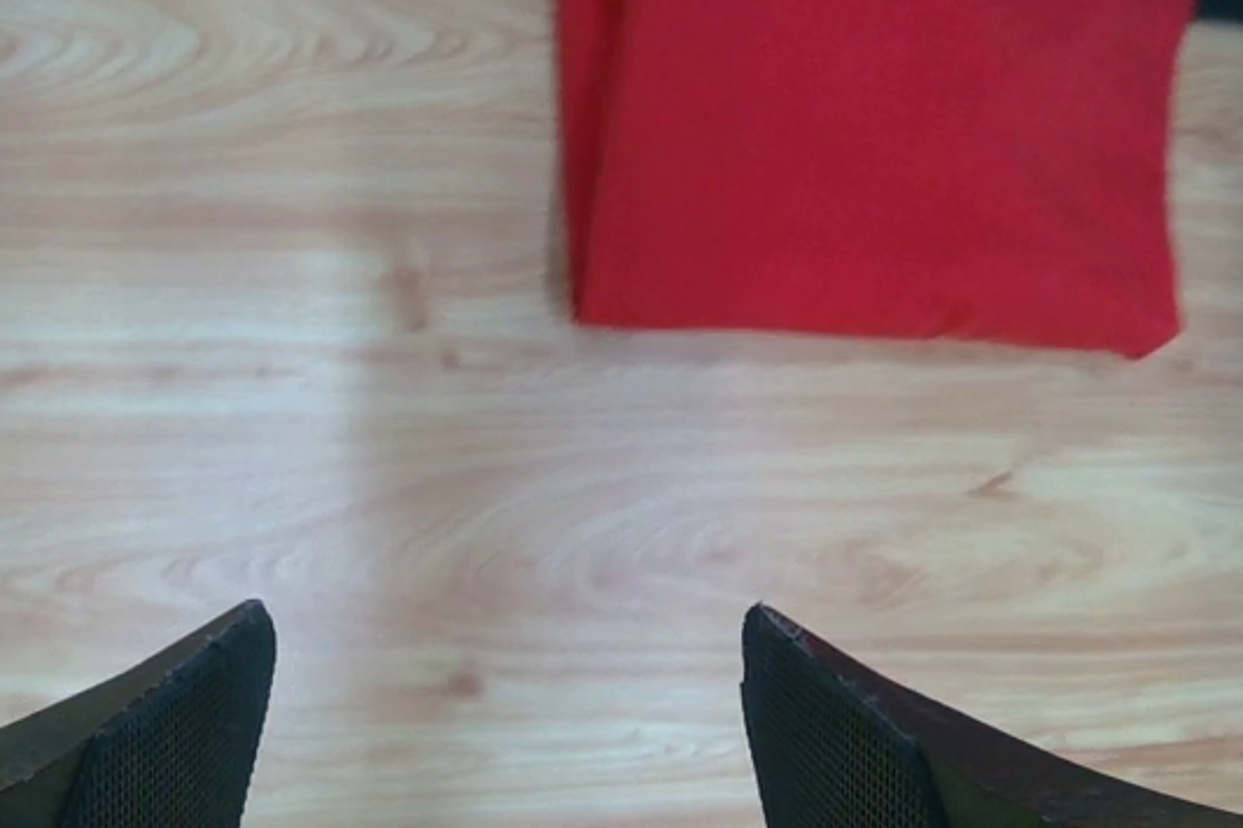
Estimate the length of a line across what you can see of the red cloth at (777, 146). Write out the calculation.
Physical size ~ 25.7 cm
Edges: (565, 146), (1164, 146)
Size in the image = 1164 - 565 = 599 px
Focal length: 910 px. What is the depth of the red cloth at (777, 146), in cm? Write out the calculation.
Distance = focal length * physical size / size in the image = 910 * 25.7 / 599 = 39.0 cm
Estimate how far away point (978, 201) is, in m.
0.37
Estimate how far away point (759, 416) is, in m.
0.40
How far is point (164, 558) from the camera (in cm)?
37.3
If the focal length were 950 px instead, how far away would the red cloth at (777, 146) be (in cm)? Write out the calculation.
Distance = focal length * physical size / size in the image = 950 * 25.7 / 599 = 40.8 cm
